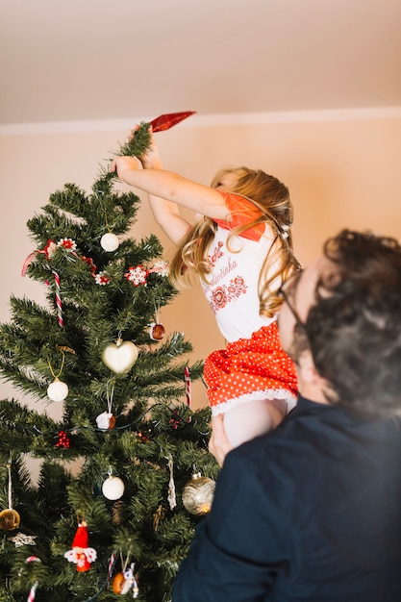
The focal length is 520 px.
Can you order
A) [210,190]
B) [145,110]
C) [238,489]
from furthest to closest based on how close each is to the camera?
[145,110], [210,190], [238,489]

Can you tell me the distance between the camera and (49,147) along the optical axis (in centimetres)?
219

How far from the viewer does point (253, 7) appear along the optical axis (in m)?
1.52

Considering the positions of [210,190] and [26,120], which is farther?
[26,120]

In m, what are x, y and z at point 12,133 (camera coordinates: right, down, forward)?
(-0.80, -0.71, 2.19)

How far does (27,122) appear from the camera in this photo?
7.13 ft

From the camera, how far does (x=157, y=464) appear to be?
3.98 ft

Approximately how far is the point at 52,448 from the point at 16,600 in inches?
11.5

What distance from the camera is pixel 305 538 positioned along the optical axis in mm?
657

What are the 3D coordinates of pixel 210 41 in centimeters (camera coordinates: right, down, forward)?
(3, -84, 167)

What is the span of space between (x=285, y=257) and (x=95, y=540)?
0.74 metres

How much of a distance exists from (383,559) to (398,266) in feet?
1.27

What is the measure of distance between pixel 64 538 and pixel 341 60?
1704mm

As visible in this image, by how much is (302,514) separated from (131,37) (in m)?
1.52

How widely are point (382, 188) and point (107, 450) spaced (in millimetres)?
1633

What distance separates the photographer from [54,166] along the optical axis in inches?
85.9

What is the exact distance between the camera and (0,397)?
206 cm

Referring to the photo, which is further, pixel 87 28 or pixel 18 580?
pixel 87 28

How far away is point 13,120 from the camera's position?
7.06ft

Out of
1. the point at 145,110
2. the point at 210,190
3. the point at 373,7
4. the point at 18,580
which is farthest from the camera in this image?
the point at 145,110

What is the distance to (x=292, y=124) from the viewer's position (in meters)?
2.18

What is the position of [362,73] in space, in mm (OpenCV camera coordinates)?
(595, -837, 1900)

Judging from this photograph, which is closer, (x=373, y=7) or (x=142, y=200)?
(x=373, y=7)
